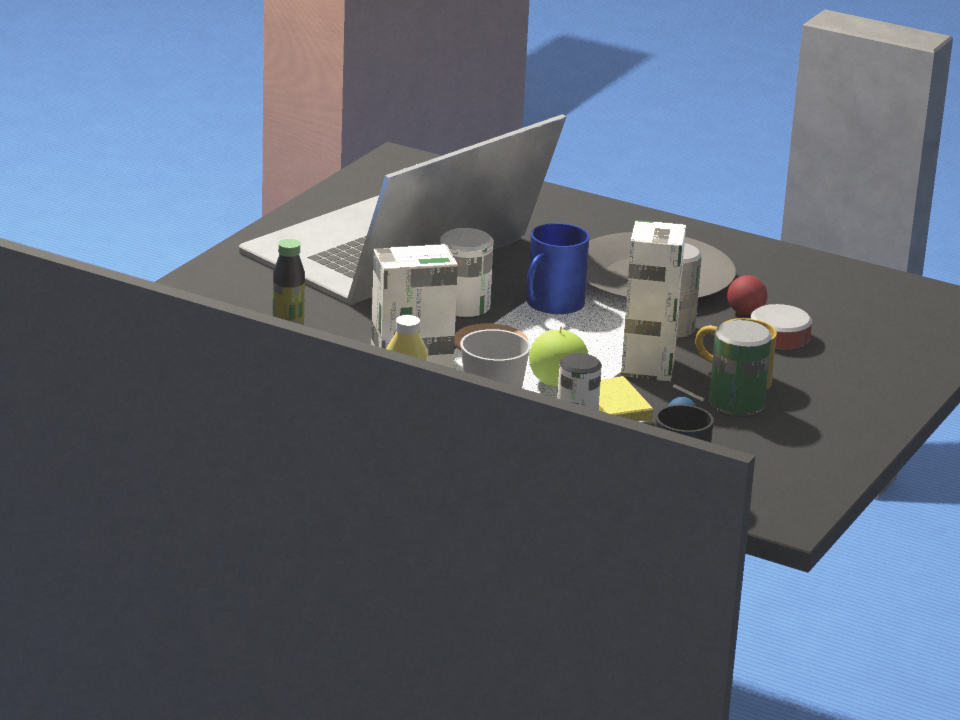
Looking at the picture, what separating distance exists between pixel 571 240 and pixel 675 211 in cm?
238.1

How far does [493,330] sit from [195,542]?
1.573 feet

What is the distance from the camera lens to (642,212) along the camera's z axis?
13.625ft

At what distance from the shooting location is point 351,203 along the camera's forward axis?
413.4cm

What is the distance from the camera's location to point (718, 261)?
3.957m

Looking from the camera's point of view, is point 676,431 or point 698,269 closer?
point 676,431

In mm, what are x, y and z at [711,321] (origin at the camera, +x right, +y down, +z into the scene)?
(327, -54, 3813)

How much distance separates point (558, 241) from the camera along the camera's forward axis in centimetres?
384.8

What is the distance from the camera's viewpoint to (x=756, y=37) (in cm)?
729.2

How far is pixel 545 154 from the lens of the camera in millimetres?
3928

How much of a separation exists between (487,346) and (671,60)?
12.137 ft

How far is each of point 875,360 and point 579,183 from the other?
2647 mm

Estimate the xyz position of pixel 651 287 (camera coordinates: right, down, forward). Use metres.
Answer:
(0.228, -0.096, 3.580)

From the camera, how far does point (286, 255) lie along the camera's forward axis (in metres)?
3.643

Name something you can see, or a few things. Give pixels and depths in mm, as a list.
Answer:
- ball (747, 295): 3801 mm
- can (740, 368): 3518 mm

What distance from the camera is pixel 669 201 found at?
624.7 centimetres

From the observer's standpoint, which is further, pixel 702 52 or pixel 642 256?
pixel 702 52

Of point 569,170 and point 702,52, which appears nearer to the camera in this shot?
point 569,170
